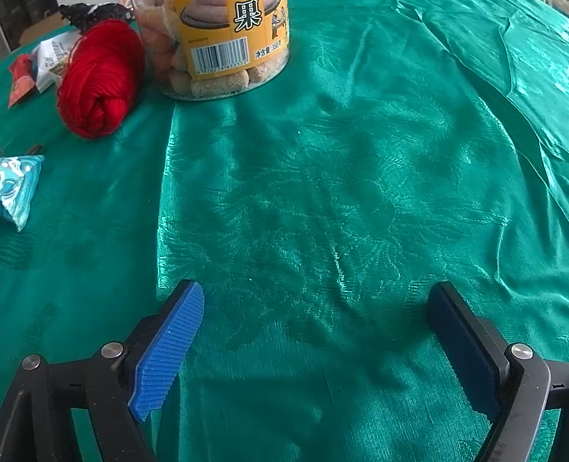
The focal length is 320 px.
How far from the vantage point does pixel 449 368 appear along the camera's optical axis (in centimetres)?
14.1

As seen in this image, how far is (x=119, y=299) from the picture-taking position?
0.590ft

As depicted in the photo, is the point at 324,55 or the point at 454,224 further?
the point at 324,55

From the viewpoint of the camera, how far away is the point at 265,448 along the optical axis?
0.132 m

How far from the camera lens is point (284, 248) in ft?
0.617

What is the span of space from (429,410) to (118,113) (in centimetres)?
32.1

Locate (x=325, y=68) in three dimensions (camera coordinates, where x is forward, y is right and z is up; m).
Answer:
(0.275, 0.038, 0.158)

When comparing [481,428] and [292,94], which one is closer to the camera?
[481,428]

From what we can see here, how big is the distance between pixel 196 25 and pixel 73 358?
261 mm

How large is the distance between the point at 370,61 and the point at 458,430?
323 mm

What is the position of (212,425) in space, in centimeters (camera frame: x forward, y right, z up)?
(14.0, -3.9, -10.2)

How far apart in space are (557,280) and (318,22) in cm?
38.1

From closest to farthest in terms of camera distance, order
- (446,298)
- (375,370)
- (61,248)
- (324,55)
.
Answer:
1. (446,298)
2. (375,370)
3. (61,248)
4. (324,55)

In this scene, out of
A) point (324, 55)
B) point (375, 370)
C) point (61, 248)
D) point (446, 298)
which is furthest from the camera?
point (324, 55)

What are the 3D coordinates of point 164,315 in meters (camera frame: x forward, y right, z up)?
(0.103, -0.043, -0.030)

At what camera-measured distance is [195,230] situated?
0.200m

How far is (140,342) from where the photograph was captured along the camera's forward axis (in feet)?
0.281

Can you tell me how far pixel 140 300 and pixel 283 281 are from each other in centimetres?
9.0

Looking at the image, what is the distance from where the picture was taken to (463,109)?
0.232 metres

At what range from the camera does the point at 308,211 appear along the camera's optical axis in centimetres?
19.9

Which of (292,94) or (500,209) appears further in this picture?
(292,94)

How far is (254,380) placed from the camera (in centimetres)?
15.1

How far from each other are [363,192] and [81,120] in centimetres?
25.1
